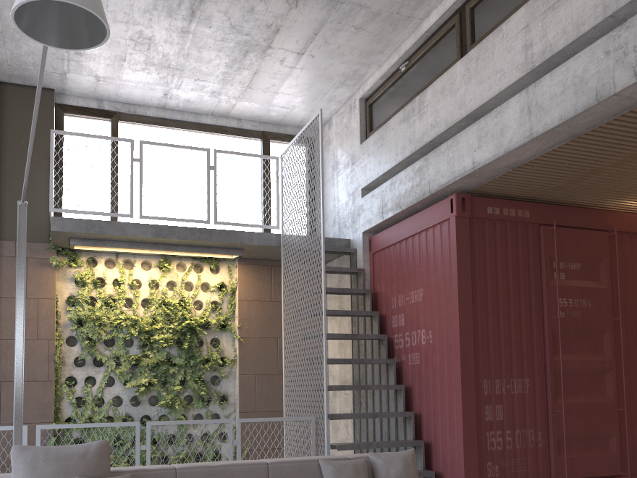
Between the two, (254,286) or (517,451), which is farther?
(254,286)

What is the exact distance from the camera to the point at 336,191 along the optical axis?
9.00 metres

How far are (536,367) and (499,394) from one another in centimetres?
53

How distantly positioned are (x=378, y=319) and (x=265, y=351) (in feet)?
6.03

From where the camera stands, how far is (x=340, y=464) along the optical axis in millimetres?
4214

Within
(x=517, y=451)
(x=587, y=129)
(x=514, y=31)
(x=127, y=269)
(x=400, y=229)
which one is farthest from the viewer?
(x=127, y=269)

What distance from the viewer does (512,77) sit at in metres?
5.63

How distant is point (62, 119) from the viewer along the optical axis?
27.6 feet

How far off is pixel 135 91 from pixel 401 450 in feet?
18.3

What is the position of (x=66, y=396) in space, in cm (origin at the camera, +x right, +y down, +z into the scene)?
(-307, 190, 749)

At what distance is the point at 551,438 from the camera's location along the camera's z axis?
627cm

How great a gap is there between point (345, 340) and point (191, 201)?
9.29ft

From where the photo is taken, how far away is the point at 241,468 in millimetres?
4030

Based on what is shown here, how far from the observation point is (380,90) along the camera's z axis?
813cm

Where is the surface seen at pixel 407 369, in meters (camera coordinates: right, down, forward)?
(1.00, 1.45, 7.01)

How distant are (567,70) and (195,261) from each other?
17.3 ft

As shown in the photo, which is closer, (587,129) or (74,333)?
(587,129)

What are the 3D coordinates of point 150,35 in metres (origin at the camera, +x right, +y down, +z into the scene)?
(-1.82, -2.17, 7.25)

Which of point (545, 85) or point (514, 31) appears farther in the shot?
point (514, 31)

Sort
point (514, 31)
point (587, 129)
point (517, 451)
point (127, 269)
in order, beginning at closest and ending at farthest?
point (587, 129), point (514, 31), point (517, 451), point (127, 269)

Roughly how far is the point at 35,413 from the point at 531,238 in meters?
6.00

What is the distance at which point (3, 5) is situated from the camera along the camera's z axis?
21.9 feet

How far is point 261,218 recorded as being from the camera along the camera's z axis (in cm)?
916
